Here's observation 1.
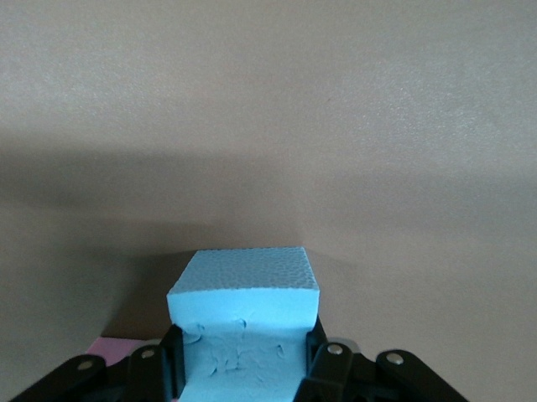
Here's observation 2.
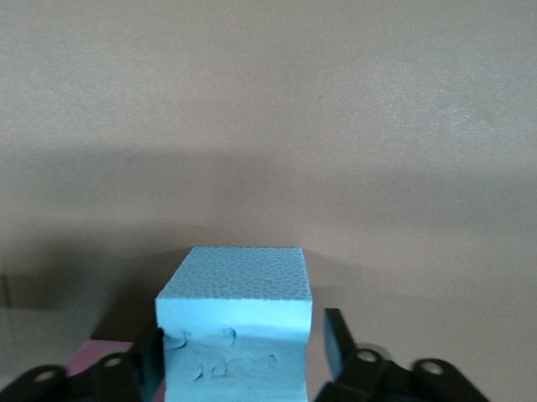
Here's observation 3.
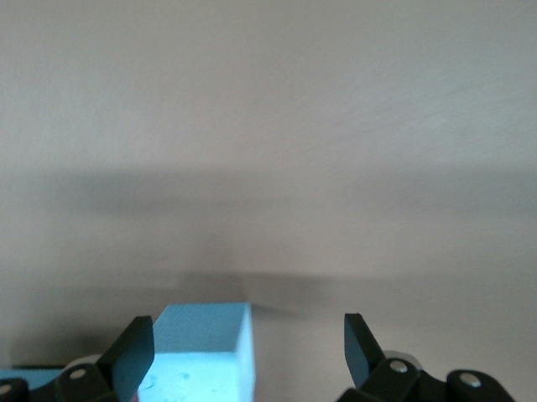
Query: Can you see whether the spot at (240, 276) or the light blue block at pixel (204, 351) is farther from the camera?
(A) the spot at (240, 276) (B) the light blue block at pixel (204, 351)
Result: A
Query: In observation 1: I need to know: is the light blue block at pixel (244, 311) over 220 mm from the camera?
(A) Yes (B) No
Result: B
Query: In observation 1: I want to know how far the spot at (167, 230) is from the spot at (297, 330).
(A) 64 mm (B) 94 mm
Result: B
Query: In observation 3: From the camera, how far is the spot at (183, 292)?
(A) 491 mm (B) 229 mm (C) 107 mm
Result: B
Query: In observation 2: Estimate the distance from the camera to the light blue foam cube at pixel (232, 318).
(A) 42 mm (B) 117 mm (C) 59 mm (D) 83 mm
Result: B
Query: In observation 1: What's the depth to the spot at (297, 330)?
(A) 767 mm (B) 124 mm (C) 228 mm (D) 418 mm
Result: B
